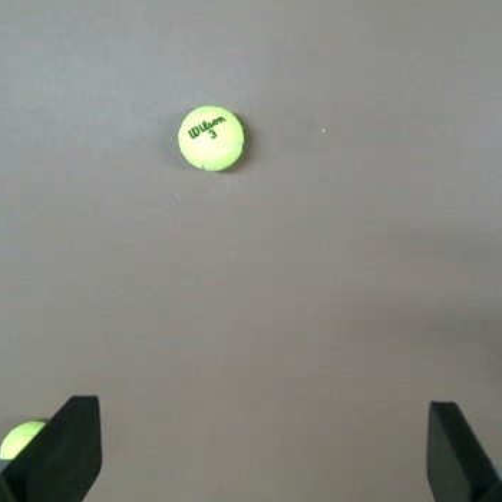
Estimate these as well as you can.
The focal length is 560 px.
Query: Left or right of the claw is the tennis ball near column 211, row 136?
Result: left
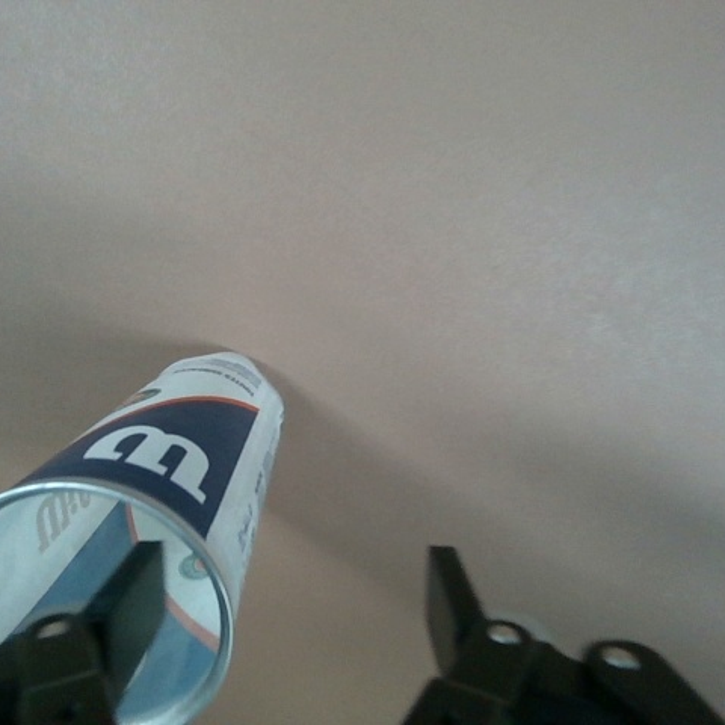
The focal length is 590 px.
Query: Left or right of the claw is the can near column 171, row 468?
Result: left
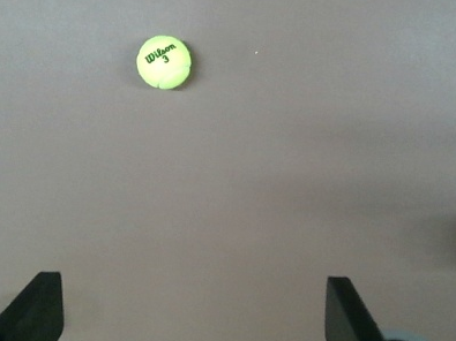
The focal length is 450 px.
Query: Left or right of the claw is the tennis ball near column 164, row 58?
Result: left
